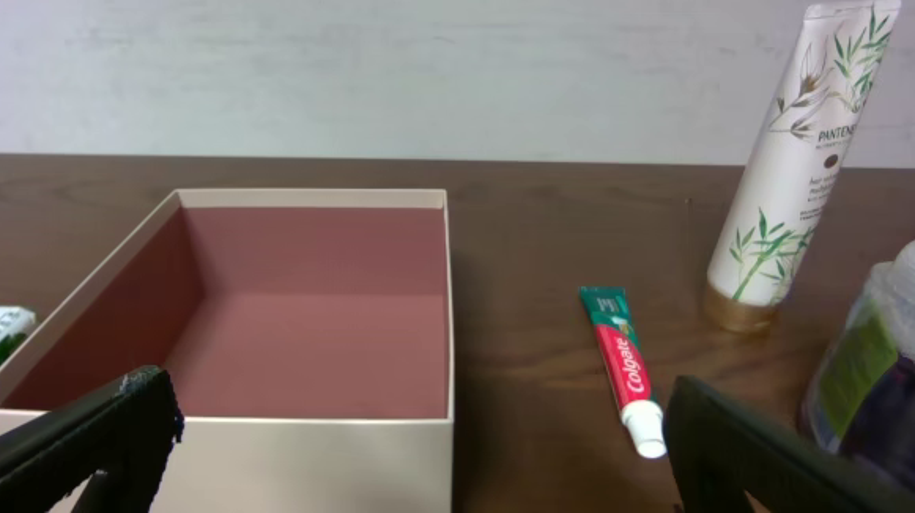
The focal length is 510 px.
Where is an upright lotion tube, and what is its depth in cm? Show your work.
Location: (796, 167)
Opposite edges: (730, 330), (856, 2)
Span in the image = √((856 − 730)² + (330 − 2)²) = 351 px
Actual span ≈ 20.9 cm
Distance from the camera = focal length × actual span ÷ span in the image = 510 × 20.9 ÷ 351 = 30.4 cm
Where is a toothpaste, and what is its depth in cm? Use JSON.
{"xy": [621, 364], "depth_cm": 30.5}
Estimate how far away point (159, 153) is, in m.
0.64
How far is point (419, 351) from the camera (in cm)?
34.3
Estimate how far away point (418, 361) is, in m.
0.33
